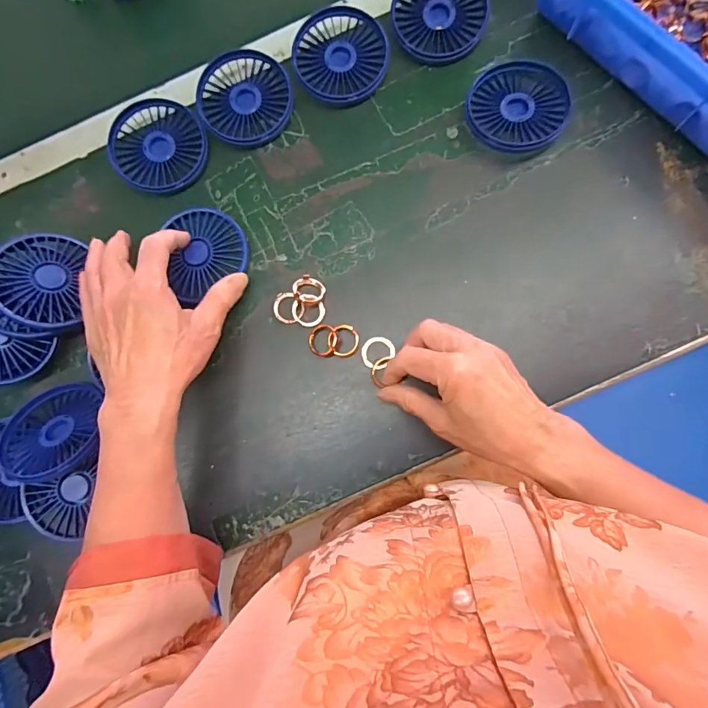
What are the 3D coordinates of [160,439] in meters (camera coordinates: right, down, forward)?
(-0.130, 0.057, 0.283)

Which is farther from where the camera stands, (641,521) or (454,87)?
(454,87)

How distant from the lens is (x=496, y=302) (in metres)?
0.365

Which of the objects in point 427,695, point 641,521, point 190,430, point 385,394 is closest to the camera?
point 427,695

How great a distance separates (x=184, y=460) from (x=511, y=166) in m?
0.396

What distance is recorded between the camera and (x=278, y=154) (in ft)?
1.292

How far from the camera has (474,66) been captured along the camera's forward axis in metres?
0.391

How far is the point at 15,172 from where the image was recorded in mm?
421

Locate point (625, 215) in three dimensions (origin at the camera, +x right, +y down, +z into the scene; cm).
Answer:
(23.5, -12.0, 36.4)

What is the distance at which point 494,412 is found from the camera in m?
0.286

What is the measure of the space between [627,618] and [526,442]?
118 mm

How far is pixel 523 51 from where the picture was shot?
0.386m

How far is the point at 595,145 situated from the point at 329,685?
0.441 meters

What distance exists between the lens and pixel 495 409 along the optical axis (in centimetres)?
28.7

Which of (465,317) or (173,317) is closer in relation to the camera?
(173,317)

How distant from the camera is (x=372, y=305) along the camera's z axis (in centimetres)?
37.2

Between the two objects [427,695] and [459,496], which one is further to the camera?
[459,496]

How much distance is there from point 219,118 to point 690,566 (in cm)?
47.0

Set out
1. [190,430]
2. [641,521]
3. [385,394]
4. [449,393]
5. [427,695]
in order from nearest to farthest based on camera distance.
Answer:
[427,695] → [641,521] → [449,393] → [385,394] → [190,430]

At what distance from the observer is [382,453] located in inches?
14.11

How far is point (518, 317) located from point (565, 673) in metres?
0.256

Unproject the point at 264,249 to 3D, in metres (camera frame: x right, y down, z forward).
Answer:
(-0.082, -0.095, 0.385)

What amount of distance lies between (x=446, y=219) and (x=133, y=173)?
0.952 ft
